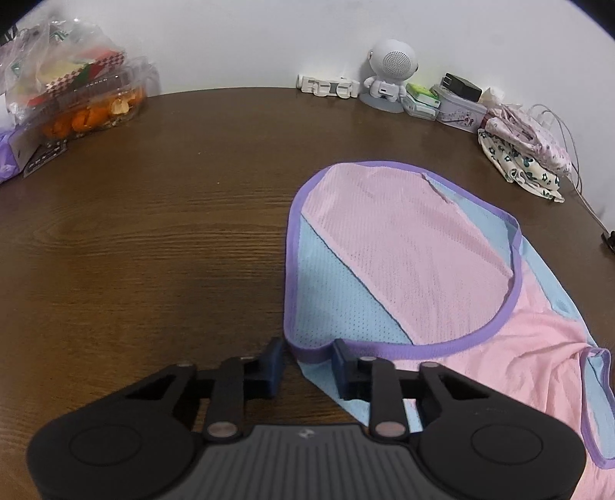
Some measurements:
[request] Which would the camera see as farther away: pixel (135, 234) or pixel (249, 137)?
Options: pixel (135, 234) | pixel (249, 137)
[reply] pixel (249, 137)
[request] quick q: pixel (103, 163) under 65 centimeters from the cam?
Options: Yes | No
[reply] Yes
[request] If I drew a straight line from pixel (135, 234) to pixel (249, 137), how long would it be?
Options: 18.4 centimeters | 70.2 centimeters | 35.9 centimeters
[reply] 18.4 centimeters
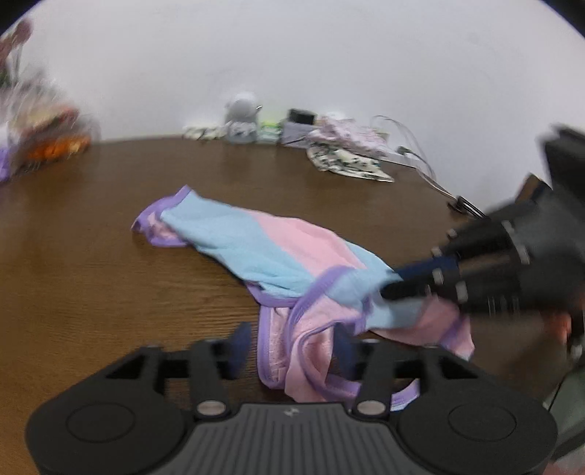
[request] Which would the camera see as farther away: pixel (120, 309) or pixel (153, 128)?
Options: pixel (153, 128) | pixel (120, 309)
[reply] pixel (153, 128)
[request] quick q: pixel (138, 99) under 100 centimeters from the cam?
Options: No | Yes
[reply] Yes
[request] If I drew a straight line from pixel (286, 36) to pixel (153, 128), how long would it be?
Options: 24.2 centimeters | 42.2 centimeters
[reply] 42.2 centimeters
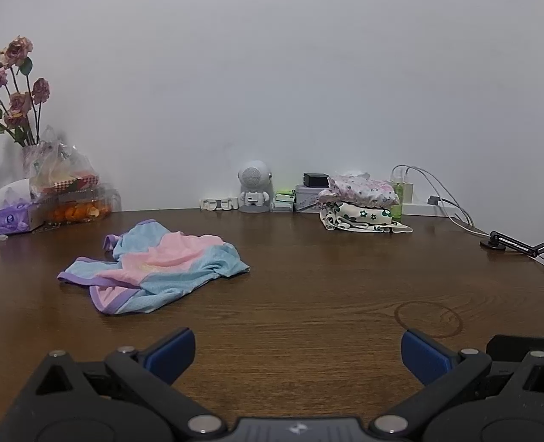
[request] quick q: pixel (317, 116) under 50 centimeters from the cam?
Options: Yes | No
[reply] No
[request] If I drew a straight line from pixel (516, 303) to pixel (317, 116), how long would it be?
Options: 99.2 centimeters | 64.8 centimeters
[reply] 64.8 centimeters
